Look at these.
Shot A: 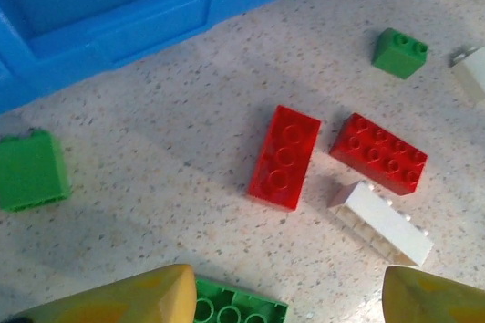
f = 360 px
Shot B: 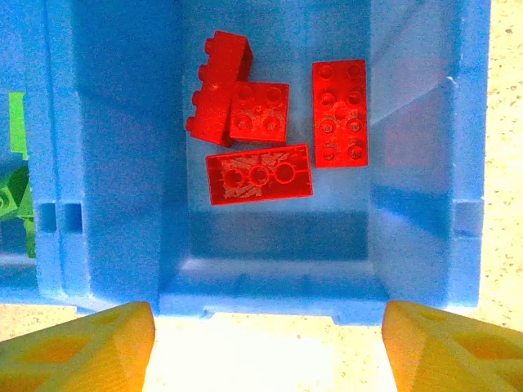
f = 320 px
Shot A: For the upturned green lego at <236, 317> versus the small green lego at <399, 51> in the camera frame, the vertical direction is down.
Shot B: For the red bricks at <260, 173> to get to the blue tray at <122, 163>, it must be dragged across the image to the left.
